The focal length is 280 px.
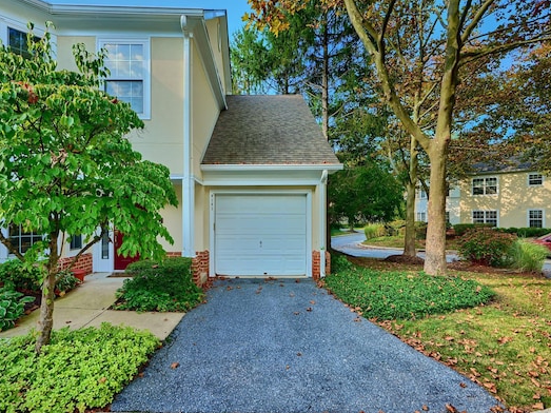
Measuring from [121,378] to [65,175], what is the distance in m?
2.22

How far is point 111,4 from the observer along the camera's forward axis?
231 inches

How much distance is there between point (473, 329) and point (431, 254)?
2.96 meters

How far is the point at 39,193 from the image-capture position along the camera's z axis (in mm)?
2682

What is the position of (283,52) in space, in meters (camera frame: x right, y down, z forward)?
(0.40, -7.79, 13.94)

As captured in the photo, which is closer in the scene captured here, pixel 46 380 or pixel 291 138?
pixel 46 380

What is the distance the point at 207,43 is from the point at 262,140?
3.03m

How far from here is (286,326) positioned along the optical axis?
4.72m

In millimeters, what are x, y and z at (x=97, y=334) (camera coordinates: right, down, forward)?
(-2323, 1662, 3582)

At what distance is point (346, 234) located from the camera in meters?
36.7

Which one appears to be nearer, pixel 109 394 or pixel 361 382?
pixel 109 394

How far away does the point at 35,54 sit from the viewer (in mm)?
3471

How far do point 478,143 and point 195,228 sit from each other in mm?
12801

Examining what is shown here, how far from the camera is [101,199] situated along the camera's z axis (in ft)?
9.45

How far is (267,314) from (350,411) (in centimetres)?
257

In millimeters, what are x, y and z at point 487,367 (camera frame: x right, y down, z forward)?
(2546, 1934, 3549)

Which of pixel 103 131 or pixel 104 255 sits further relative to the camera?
pixel 104 255

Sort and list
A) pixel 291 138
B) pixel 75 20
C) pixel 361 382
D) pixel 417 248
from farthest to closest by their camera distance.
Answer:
1. pixel 417 248
2. pixel 291 138
3. pixel 75 20
4. pixel 361 382

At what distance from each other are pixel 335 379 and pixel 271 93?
50.9 ft

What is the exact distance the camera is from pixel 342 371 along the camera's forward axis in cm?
345

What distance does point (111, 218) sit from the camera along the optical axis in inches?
111

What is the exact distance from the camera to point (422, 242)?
2102 cm

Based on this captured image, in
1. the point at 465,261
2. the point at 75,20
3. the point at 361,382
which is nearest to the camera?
the point at 361,382
